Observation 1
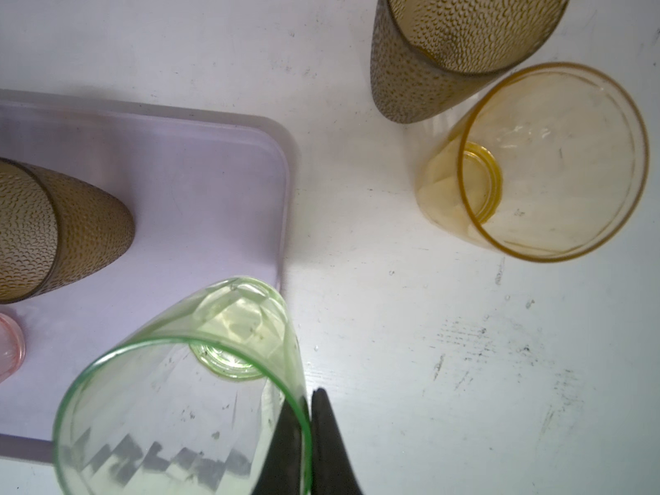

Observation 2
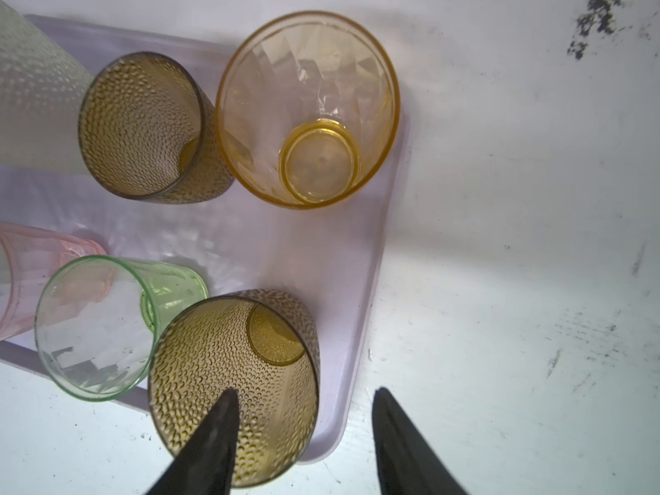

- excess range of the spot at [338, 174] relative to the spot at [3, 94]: 9.7 cm
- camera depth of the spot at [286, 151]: 21.0 cm
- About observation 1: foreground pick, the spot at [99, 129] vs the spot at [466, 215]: The spot at [466, 215]
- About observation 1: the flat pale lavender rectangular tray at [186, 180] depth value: 20.7 cm
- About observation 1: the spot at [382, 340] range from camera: 22.9 cm
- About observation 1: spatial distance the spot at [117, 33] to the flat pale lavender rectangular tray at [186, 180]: 11.8 cm
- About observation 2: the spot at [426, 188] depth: 21.2 cm
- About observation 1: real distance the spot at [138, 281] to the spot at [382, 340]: 20.2 cm
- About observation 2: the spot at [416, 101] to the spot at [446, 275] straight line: 12.3 cm
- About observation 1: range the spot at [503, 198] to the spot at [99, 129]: 31.1 cm
